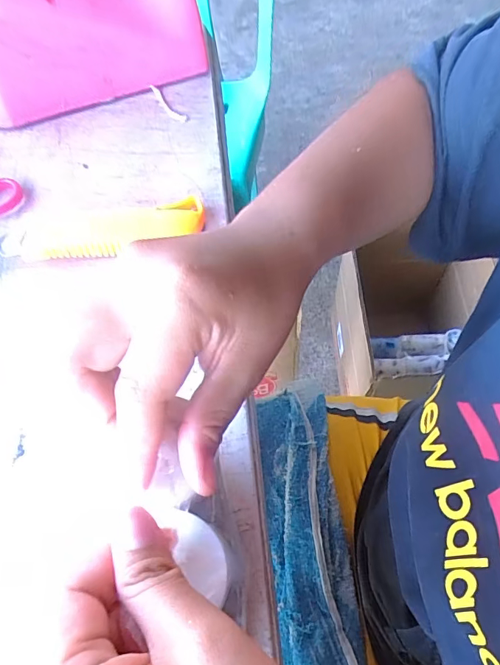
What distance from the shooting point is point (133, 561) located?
0.126 metres

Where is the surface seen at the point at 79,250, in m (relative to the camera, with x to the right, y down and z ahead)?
(-0.119, -0.050, 0.338)

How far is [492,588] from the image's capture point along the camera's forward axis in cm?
20.4

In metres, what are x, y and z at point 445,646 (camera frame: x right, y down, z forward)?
(0.127, 0.203, 0.227)

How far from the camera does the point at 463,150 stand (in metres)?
0.279

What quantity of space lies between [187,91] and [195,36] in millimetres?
37

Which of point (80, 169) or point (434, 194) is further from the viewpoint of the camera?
point (80, 169)

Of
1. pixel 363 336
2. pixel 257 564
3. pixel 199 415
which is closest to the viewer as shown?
pixel 199 415

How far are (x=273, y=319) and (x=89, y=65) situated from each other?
1.076 feet

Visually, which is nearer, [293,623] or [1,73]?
[293,623]

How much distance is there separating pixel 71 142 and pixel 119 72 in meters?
0.069

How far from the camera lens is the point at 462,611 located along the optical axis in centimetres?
21.0

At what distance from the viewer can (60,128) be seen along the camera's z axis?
0.424 m

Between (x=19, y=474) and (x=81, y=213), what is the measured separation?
0.199 metres

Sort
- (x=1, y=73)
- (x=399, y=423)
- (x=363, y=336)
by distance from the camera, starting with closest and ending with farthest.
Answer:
1. (x=1, y=73)
2. (x=399, y=423)
3. (x=363, y=336)

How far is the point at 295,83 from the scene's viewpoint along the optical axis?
1670mm

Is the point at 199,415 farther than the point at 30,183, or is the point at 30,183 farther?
the point at 30,183

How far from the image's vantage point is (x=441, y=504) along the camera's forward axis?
258 millimetres

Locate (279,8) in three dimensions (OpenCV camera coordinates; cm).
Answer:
(12.2, -109.0, 184.2)

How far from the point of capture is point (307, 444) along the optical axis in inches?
15.88

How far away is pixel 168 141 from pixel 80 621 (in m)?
0.382

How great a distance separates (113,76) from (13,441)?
0.311 meters

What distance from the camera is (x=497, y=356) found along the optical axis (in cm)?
23.1
